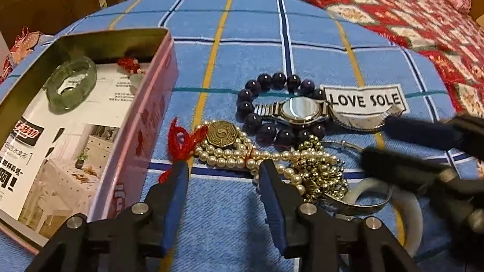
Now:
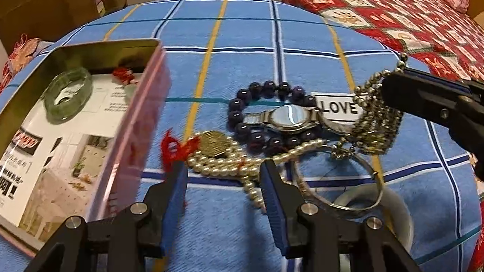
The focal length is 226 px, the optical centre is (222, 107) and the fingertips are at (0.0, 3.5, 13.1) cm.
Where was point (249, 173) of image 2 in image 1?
[256, 166]
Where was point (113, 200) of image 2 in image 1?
[120, 191]
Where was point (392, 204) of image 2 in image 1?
[403, 198]
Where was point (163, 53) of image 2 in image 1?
[171, 42]
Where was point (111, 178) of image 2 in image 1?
[117, 169]
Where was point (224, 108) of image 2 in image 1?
[233, 98]
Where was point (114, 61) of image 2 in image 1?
[119, 50]
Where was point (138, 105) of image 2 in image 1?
[146, 95]
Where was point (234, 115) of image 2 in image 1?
[245, 105]
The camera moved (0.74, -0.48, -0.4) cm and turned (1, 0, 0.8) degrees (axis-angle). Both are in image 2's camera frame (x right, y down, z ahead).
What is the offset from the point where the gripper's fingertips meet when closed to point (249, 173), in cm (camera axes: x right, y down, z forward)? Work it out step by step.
Match in image 1: (256, 166)
Lens distortion: small
Corrected for the turn = (256, 166) rotated by (-1, 0, -0.8) degrees = (257, 170)
Shift in x = 257 - 249 = 8 px, too small to triangulate
Depth by eye ~ 14.9 cm
Right of the camera ~ 1.8 cm
Down from the camera ~ 4.5 cm
From the fingertips = (right, down, depth) - fingertips = (1.8, 4.5, 14.9) - (0.0, 3.5, 13.1) = (1.8, 1.0, 1.8) cm
Between the fingers? maybe
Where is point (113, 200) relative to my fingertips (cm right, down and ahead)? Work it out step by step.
Match in image 1: (120, 191)
Lens distortion: too large to triangulate
Depth by eye ~ 11.2 cm
Right of the camera ~ -6.3 cm
Down from the camera ~ 5.4 cm
From the fingertips = (right, down, depth) - fingertips = (-6.3, 5.4, 11.2) - (0.0, 3.5, 13.1) = (-6.3, 1.9, -1.9) cm
Between the fingers? no
